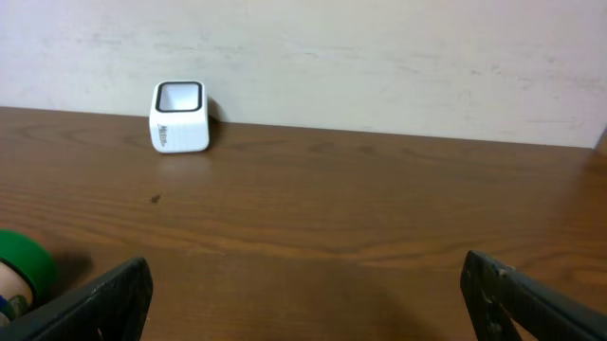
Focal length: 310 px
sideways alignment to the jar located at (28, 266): 0.213 m to the left
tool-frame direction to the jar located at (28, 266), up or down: down
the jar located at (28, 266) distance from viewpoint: 0.238 m
